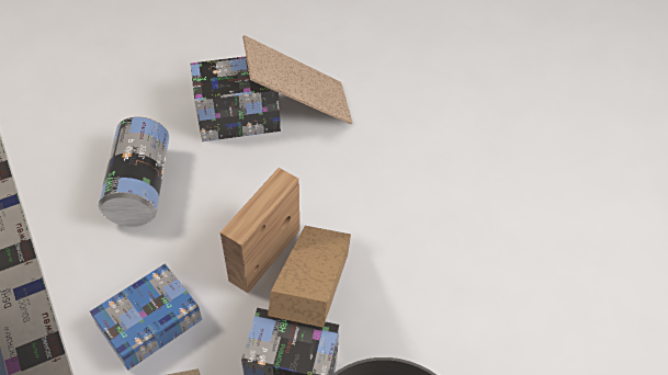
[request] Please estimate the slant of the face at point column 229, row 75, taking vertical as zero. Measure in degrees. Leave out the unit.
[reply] 90
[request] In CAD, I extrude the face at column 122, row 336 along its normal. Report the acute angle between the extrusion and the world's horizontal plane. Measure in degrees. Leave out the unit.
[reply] 90
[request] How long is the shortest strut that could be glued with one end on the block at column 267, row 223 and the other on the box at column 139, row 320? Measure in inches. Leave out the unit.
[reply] 2.0
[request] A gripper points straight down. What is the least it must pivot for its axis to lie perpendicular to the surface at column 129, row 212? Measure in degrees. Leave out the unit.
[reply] 90
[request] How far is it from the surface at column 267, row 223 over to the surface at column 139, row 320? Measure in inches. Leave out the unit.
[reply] 6.5
